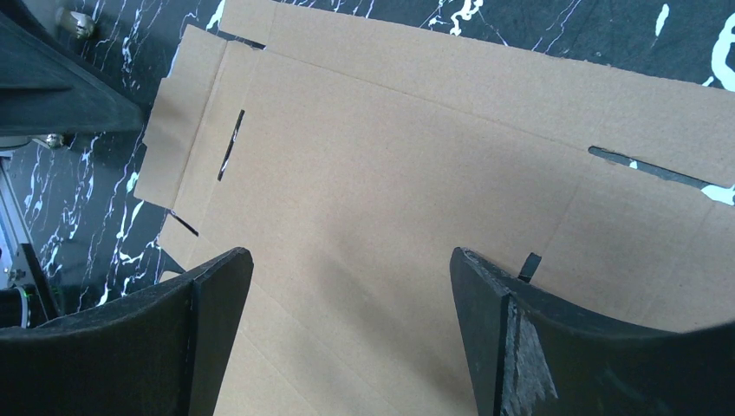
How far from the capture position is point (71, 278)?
15.08 inches

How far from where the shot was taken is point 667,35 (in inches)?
4.82

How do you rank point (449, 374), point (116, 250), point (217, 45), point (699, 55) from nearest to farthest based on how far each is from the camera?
point (699, 55) → point (449, 374) → point (217, 45) → point (116, 250)

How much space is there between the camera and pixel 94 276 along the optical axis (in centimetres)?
35.2

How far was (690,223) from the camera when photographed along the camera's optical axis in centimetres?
11.5

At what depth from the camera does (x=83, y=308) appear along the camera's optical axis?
1.177 ft

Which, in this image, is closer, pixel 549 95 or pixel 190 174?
pixel 549 95

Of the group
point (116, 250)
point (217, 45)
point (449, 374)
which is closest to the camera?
point (449, 374)

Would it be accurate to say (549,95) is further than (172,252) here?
No

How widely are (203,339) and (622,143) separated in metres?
0.147

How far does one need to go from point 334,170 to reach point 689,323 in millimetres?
153

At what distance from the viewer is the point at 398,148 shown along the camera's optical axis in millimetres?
176

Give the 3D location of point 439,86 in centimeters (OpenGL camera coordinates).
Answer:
(3.1, 5.6, -16.7)

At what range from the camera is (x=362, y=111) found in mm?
189

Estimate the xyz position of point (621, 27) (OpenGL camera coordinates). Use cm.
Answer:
(8.9, 6.5, -13.0)

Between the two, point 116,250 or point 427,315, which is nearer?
point 427,315

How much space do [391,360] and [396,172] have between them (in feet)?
0.280

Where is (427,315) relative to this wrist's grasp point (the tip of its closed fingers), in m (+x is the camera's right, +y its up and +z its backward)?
(0.033, -0.026, -0.011)

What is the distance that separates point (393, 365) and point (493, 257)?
6.6 cm

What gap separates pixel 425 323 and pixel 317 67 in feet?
0.484

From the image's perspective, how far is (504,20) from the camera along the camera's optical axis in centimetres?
15.3

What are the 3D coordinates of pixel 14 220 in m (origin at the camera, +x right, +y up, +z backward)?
(-0.477, -0.012, -0.501)

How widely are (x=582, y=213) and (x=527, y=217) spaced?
19 millimetres

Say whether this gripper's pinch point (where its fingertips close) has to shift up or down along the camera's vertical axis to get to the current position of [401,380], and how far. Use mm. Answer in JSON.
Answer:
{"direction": "down", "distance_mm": 57}

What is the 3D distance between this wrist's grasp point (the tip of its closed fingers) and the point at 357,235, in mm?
36

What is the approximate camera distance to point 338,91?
0.199m

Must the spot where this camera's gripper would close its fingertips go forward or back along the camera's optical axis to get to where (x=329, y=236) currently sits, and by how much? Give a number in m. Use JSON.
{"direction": "forward", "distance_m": 0.044}
